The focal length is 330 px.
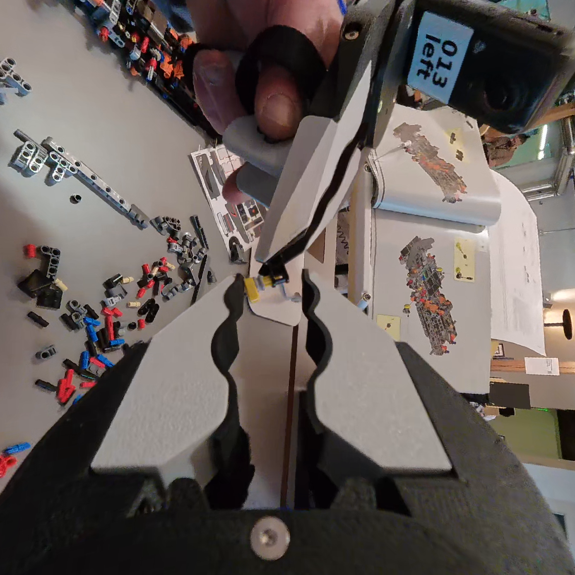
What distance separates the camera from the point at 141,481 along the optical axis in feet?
0.187

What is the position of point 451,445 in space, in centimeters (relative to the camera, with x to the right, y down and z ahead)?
(3.3, 3.2, 6.7)

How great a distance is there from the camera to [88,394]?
0.074 meters

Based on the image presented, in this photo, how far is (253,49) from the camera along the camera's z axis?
0.520 feet

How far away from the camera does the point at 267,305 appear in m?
0.554

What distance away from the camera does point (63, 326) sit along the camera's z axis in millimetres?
282

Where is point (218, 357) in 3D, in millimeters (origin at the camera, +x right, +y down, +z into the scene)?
(-19, 19, 88)

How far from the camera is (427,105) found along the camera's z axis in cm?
70.2

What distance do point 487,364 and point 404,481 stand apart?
0.502m

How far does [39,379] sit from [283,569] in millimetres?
300

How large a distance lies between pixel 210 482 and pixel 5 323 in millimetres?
297

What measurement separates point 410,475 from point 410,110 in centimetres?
64.5

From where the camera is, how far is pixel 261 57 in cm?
15.6

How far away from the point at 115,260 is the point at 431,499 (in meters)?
0.345

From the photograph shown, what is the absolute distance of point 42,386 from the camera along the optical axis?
0.258 meters

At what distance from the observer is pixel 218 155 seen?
0.482m

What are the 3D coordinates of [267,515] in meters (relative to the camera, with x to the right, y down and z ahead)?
(-0.003, 0.036, 0.050)
